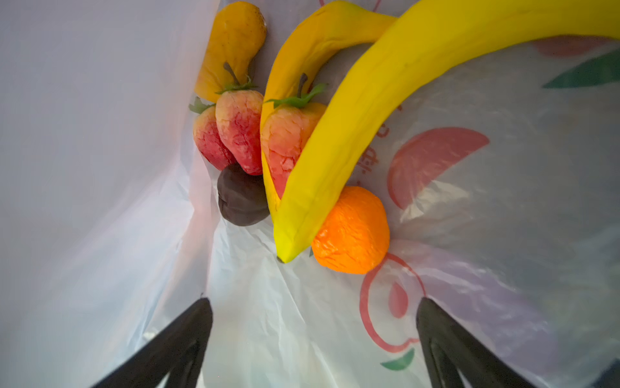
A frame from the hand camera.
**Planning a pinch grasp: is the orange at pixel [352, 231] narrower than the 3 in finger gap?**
Yes

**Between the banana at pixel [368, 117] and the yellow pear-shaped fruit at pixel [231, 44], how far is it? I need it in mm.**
139

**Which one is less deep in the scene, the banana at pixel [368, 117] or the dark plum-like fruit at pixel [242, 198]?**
banana

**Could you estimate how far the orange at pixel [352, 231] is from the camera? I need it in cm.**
13.4

